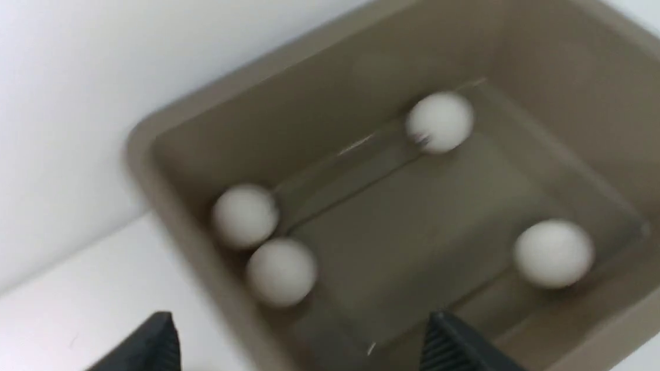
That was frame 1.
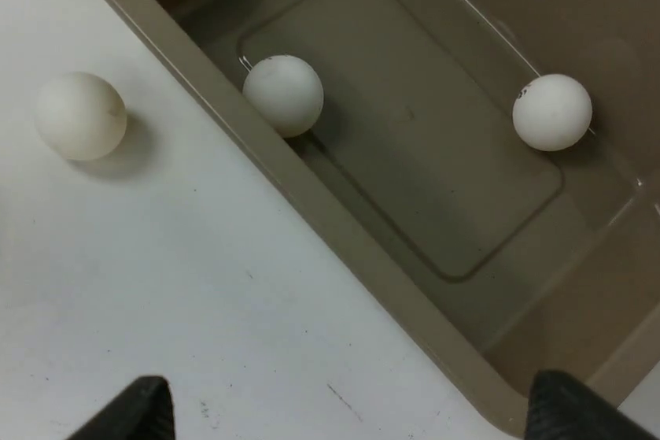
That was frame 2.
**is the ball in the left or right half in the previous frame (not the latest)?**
Right

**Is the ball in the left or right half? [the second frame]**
Left

